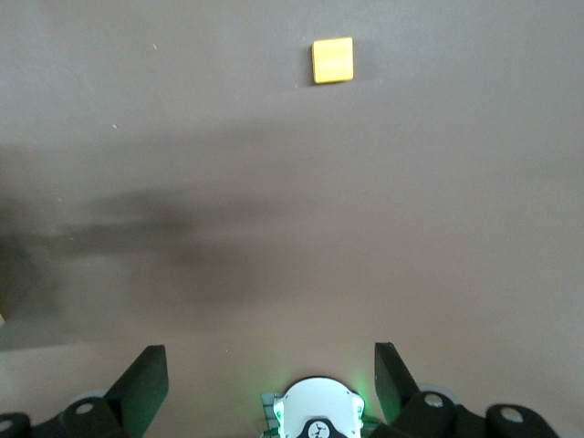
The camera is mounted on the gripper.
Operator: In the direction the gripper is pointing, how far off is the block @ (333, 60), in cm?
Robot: Something like 33.5 cm.
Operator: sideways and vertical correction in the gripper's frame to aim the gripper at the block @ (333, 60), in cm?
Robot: It's 6.6 cm right and 23.6 cm up in the gripper's frame.
